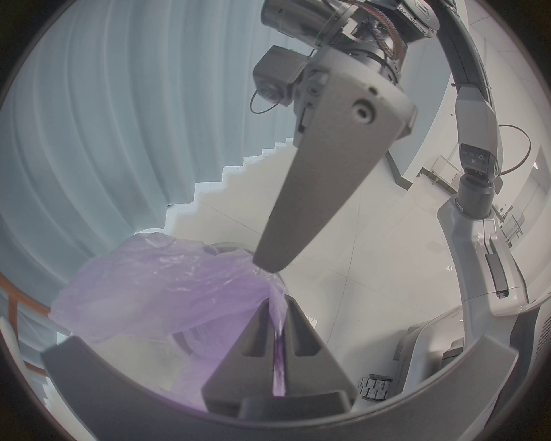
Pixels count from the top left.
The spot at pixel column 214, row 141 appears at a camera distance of 59 cm.
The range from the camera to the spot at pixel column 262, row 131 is 90 cm.
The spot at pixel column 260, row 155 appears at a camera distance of 106 cm.
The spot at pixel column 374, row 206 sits 84 cm from the camera.
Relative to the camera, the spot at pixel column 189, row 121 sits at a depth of 49 cm.
